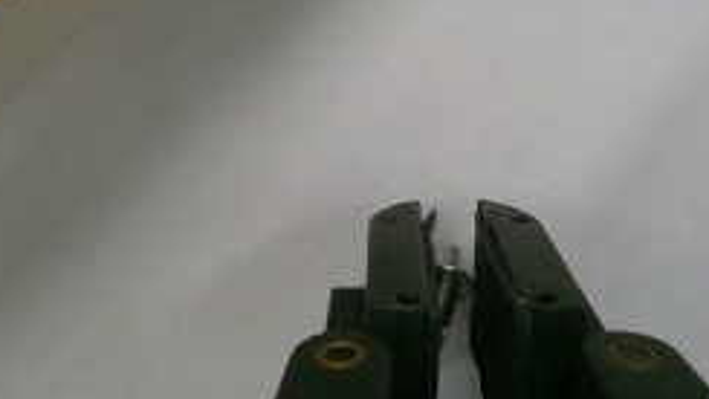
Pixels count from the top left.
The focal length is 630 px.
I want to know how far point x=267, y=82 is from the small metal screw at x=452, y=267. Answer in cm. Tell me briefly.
Taking depth into account, point x=267, y=82 and the small metal screw at x=452, y=267 are 5.3 centimeters apart.
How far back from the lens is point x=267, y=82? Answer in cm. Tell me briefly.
The depth of point x=267, y=82 is 12.4 centimeters.
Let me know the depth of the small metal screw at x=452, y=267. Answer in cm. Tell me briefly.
The small metal screw at x=452, y=267 lies at roughly 10.0 centimeters from the camera.
